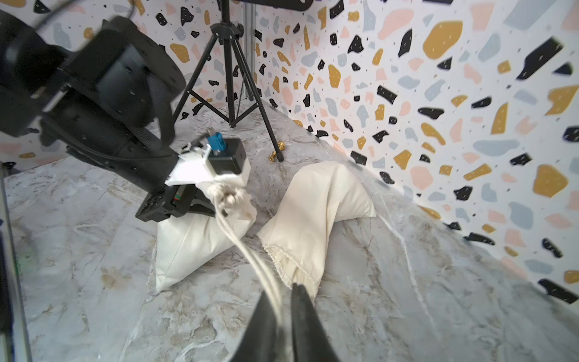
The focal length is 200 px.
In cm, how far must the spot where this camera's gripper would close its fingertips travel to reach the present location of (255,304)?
30.0

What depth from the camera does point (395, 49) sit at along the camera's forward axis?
45.8 centimetres

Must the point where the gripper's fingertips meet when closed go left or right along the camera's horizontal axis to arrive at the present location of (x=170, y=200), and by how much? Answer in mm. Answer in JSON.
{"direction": "left", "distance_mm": 129}

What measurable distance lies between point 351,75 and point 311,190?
334 millimetres

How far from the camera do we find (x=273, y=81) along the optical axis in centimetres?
76.4

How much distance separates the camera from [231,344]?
31.0cm

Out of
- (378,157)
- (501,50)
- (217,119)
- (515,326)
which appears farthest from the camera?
(217,119)

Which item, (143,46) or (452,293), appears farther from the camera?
(452,293)

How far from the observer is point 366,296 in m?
0.38

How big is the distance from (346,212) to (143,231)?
41.8 centimetres

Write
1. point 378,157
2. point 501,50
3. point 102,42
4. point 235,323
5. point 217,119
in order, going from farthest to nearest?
point 217,119 > point 378,157 > point 501,50 > point 235,323 > point 102,42

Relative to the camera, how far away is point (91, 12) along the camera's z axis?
1.512 ft

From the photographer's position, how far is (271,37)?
2.249ft

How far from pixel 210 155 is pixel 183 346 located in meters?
0.28

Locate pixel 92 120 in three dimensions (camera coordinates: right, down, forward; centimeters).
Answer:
(-17.3, -5.0, 18.1)

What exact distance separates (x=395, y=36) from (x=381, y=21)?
0.05 meters

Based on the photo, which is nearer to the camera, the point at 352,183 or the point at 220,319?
the point at 220,319

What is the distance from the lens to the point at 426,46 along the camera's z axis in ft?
1.38

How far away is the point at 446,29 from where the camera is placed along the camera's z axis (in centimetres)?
39.0

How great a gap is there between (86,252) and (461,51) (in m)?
0.79

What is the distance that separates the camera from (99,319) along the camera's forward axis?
0.31 meters

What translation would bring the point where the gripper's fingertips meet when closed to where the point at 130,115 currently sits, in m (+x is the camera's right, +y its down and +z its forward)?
(-0.139, -0.104, 0.085)

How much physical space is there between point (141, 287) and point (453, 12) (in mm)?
723

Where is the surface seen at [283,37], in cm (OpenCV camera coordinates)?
(-0.4, -42.6, 65.0)

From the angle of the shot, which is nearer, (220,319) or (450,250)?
(220,319)

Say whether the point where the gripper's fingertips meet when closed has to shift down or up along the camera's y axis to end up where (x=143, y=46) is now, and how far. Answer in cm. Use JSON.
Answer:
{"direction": "up", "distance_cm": 15.1}

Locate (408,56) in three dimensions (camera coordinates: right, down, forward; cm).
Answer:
(27.3, -25.4, 44.7)
